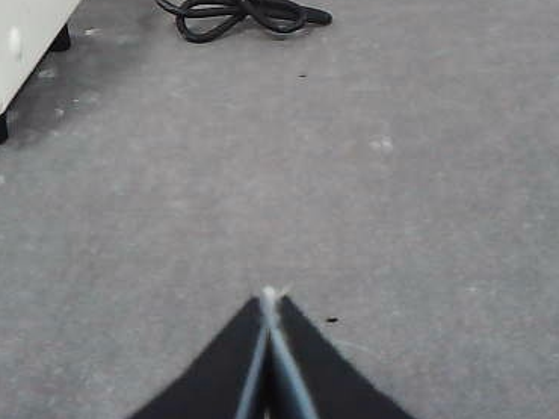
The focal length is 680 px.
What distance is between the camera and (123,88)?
1.548 ft

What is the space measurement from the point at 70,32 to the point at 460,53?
12.39 inches

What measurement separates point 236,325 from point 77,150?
0.32 metres

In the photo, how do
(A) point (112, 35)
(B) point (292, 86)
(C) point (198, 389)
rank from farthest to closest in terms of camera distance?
(A) point (112, 35) → (B) point (292, 86) → (C) point (198, 389)

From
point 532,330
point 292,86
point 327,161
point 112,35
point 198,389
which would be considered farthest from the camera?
point 112,35

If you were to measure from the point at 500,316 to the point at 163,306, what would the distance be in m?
0.14

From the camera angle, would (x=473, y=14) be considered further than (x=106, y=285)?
Yes

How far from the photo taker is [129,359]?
0.901 ft

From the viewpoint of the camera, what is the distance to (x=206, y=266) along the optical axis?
1.050ft

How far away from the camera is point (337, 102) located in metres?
0.45

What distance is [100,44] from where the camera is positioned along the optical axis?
1.759ft

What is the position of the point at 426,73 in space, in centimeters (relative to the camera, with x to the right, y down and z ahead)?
(10.7, -9.9, 49.2)

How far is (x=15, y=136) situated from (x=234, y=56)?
0.585 feet

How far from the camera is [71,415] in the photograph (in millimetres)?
254

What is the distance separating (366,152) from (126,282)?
0.545 ft

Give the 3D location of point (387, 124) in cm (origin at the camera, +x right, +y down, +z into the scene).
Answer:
(6.8, -5.4, 42.8)

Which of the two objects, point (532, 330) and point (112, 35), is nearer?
point (532, 330)

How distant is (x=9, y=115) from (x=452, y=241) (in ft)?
0.95

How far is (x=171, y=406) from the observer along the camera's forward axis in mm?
87

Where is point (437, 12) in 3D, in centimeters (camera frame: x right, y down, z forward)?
(13.7, -17.1, 58.9)

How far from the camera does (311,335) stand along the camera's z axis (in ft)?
0.36

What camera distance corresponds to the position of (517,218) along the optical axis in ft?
1.15

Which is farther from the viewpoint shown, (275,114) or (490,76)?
(490,76)
